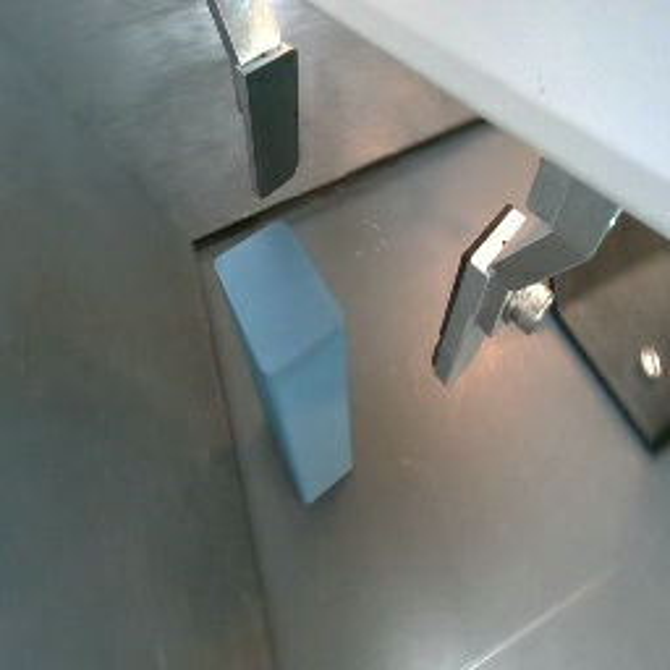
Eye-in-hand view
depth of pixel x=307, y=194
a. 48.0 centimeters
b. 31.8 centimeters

b. 31.8 centimeters

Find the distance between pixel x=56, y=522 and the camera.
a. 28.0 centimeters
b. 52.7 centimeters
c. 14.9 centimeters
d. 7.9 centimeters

c. 14.9 centimeters

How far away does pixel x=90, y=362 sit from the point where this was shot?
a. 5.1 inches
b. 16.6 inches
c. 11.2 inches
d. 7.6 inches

d. 7.6 inches

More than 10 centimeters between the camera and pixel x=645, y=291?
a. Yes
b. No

a. Yes

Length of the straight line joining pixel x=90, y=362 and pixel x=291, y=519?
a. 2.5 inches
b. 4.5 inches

b. 4.5 inches

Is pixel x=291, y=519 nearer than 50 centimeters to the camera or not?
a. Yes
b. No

a. Yes

